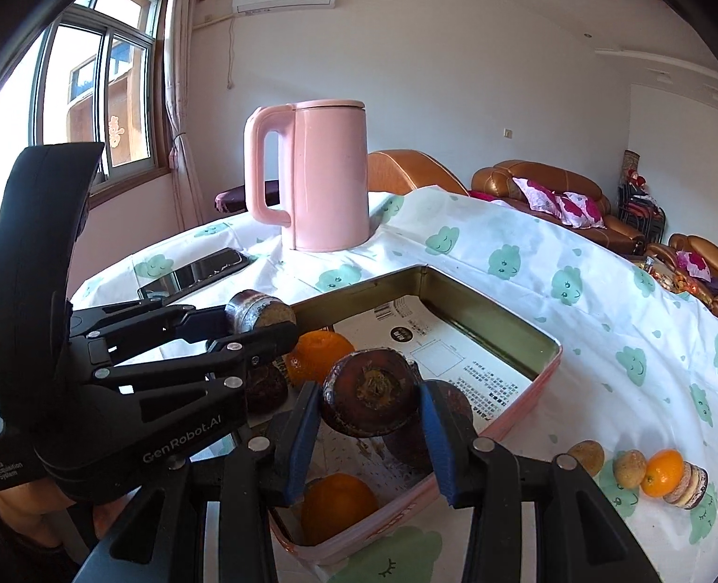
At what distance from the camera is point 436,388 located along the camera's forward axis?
0.102 m

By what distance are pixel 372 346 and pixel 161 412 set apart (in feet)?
0.574

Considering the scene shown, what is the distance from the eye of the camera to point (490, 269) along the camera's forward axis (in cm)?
35.0

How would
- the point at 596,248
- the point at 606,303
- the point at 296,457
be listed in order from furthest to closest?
the point at 596,248 → the point at 606,303 → the point at 296,457

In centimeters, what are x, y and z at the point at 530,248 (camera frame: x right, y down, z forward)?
(23.4, -6.4, 34.2)

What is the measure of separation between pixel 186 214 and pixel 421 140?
77.63 inches

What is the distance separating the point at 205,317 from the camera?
0.480ft

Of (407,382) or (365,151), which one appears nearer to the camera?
(407,382)

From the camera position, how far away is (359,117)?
0.340 m

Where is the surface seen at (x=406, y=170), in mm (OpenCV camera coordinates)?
(218, -570, 1254)

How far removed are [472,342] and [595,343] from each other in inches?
5.88

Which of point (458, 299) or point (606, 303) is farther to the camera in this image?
point (606, 303)

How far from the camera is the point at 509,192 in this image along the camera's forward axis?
6.976 feet

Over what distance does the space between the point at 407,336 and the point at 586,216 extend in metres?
2.914

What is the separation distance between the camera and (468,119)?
216.6 centimetres

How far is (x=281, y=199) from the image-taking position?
15.26 inches

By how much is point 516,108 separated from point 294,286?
3.077m

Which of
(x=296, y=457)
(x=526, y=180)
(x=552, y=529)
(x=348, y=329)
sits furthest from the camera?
(x=526, y=180)

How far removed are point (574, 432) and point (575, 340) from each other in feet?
0.384

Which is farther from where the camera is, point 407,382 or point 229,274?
point 229,274

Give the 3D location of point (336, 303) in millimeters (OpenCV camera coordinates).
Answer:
(-18, 9, 225)

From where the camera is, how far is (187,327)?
0.450ft

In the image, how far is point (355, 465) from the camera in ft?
0.465
